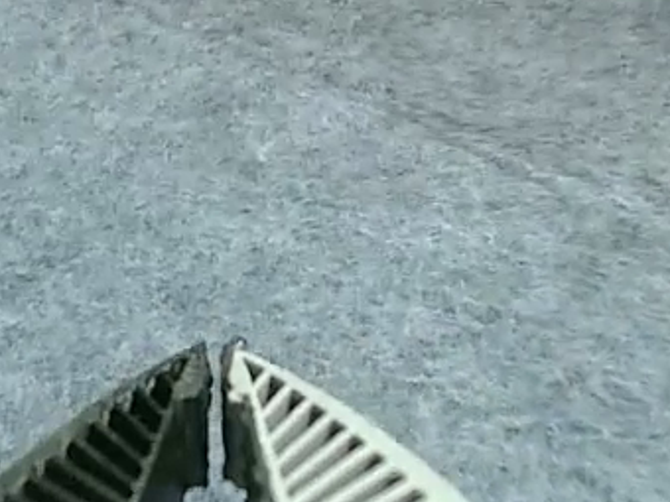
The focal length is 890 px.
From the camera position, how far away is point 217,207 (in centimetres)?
22.9

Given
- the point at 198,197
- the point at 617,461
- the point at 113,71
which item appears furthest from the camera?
the point at 113,71

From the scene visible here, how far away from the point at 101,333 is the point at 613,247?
122 mm

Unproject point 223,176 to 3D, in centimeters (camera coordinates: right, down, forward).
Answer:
(-2.9, -2.0, 23.4)

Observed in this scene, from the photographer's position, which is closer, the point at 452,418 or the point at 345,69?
the point at 452,418

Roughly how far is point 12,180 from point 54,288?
0.040 meters

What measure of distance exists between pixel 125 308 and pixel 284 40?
9.5 centimetres

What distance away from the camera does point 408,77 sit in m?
0.247

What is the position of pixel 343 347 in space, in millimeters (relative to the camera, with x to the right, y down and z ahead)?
(2, 22, 204)

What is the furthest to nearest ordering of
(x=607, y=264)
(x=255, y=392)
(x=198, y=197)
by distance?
1. (x=198, y=197)
2. (x=607, y=264)
3. (x=255, y=392)

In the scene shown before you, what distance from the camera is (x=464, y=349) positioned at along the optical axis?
20.2cm

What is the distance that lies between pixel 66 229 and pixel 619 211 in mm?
138

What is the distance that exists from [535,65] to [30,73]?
0.146 meters

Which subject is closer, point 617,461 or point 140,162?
point 617,461

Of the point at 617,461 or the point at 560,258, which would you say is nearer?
the point at 617,461

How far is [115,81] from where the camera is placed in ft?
0.843

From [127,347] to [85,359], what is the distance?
0.010 meters

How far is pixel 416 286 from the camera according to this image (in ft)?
0.694

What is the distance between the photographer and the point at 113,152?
0.794 ft

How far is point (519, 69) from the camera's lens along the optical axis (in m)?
0.245

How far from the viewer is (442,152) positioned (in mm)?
232

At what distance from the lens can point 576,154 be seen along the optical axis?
228mm

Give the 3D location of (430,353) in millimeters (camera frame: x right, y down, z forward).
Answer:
(21, 23, 202)
